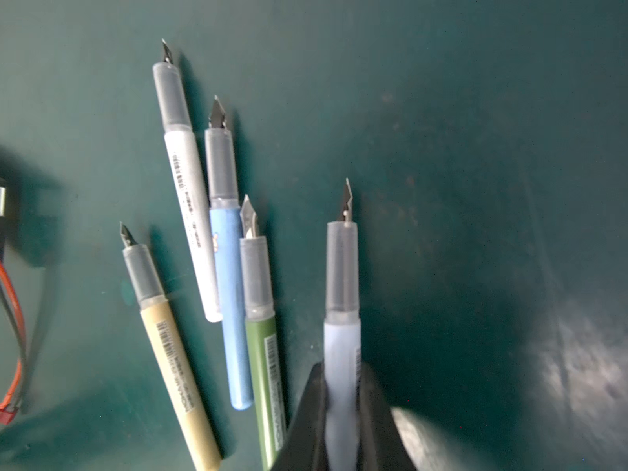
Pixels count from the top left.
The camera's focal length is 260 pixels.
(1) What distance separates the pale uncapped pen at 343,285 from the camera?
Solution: 8.3 centimeters
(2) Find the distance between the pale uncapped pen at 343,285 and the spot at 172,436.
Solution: 14.3 centimeters
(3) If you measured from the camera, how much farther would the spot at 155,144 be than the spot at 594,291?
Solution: 8.3 centimeters
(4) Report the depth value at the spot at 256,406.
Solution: 11.2 centimeters
